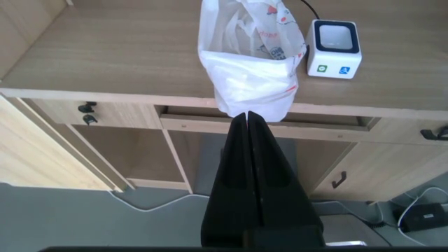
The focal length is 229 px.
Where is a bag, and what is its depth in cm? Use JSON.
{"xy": [248, 63], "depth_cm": 34.9}
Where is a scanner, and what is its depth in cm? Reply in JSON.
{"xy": [336, 48], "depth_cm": 43.7}
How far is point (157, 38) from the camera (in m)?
0.541
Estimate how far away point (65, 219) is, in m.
0.980
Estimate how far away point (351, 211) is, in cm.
98.6
